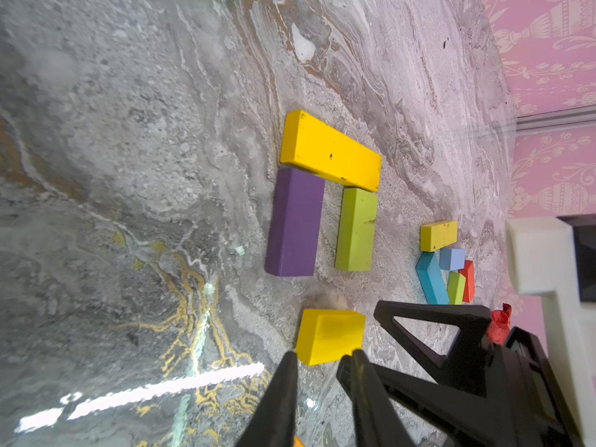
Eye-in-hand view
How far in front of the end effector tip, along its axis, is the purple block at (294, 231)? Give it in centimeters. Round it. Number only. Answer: 7
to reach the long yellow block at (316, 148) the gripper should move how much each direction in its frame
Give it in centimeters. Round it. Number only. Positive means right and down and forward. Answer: (-1, -5, 10)
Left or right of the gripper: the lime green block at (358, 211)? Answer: right
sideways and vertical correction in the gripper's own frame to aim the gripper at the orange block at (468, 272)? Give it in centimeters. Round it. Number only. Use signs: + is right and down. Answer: (23, 17)
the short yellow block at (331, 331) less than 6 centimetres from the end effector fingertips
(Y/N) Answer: N
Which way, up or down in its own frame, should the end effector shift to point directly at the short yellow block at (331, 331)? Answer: down
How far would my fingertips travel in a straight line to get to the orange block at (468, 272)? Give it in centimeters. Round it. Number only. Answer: 39
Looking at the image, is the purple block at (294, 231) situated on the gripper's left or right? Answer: left
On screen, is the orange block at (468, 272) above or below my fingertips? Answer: above
